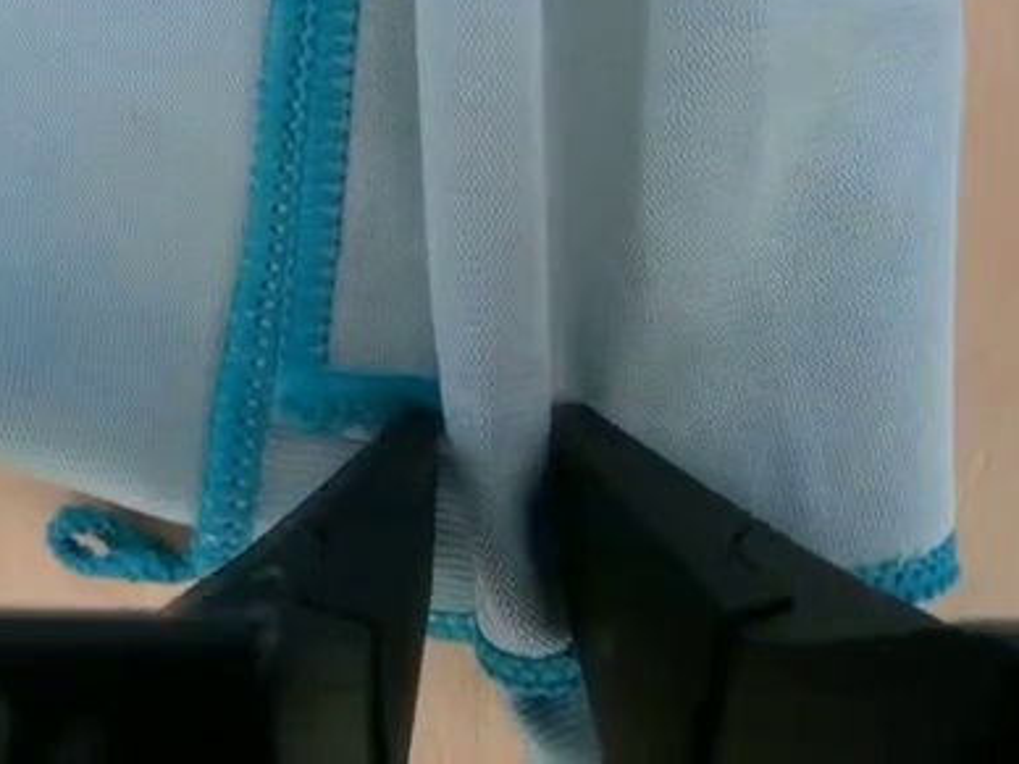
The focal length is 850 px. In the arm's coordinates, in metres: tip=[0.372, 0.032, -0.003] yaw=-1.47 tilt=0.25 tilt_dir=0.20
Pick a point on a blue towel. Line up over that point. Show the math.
Blue towel: pixel (484, 355)
Spot straight below the gripper: (498, 449)
Error right in the image ≈ -0.002 m
Error up in the image ≈ 0.014 m
Image right, in the arm's axes = (cos(yaw), sin(yaw)) = (cos(-1.47), sin(-1.47)) = (0.101, -0.995)
Image up, in the arm's axes = (-sin(yaw), cos(yaw)) = (0.995, 0.101)
Move = error right × image right + error up × image up = -0.002 × (0.101, -0.995) + 0.014 × (0.995, 0.101) = (0.014, 0.003) m
Goal = tip + move = (0.372, 0.032) + (0.014, 0.003) = (0.386, 0.035) m
Length of the move = √(0.014² + 0.003²) = 0.014 m
Lined up before moving (within 0.02 m)? 0.014 < 0.02, so yes
